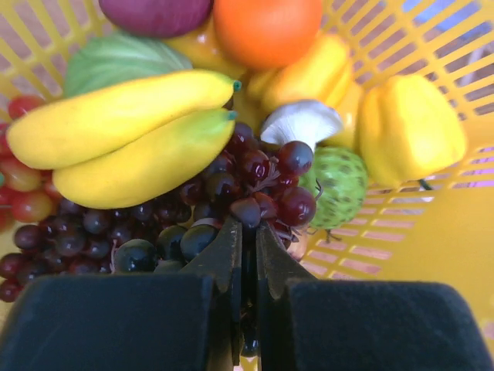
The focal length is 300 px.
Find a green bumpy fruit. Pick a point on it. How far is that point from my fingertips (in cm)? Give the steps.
Where the fingertips would meet: pixel (250, 225), depth ≈ 14.9 cm
Green bumpy fruit: pixel (338, 169), depth ≈ 24.9 cm
Forward = object depth - fingertip depth = 24.9 - 14.9 = 10.0 cm
Right of the fingertips ≈ 7.2 cm
Down from the fingertips ≈ -3.4 cm
Distance = √(forward² + right² + down²) = √(10.0² + 7.2² + (-3.4)²) = 12.8 cm
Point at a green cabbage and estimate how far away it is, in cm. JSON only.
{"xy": [116, 58], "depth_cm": 19.9}
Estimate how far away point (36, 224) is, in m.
0.23
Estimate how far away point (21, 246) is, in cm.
21.2
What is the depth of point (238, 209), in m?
0.14
